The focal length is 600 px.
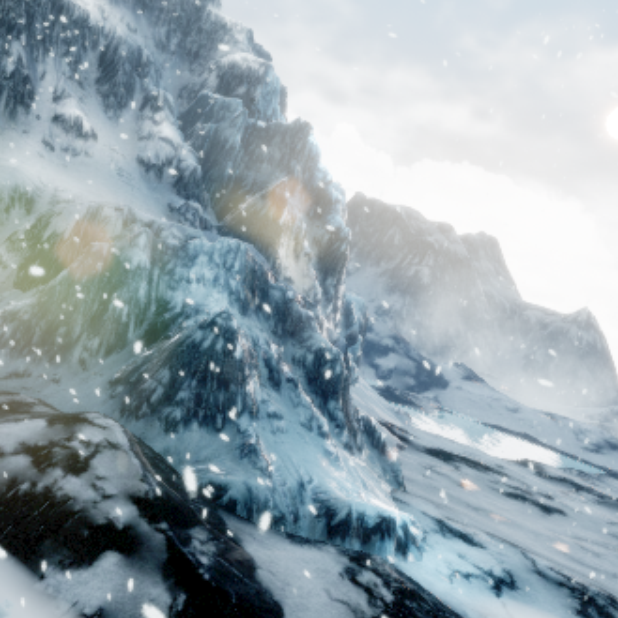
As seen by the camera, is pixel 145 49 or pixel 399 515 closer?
pixel 399 515

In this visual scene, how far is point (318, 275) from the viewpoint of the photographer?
113ft

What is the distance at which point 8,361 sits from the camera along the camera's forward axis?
43.0ft

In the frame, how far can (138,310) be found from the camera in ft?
48.3

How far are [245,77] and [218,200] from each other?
968cm

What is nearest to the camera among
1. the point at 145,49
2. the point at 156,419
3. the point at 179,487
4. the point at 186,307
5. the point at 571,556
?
the point at 179,487

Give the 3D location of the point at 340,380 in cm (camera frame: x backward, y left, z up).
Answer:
(-1715, -70, -181)

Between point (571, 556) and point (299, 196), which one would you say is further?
point (299, 196)

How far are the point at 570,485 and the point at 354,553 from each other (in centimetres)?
2273

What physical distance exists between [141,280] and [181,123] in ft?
70.8

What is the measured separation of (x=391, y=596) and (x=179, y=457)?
4598 millimetres

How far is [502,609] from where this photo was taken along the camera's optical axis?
41.4ft

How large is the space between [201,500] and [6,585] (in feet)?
11.6

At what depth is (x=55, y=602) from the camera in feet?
22.4

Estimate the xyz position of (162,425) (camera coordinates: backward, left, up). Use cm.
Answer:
(-1235, 306, -231)

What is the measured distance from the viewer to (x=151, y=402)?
12643mm

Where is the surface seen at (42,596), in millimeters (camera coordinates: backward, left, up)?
(-6828, 3029, -3180)

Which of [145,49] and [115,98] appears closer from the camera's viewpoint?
[115,98]

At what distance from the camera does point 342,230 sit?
35.5 metres

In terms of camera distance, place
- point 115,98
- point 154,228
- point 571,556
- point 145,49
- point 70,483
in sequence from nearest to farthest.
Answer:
point 70,483
point 154,228
point 571,556
point 115,98
point 145,49

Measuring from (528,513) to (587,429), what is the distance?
4405 centimetres

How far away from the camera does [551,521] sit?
2199cm

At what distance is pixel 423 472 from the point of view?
70.7 feet
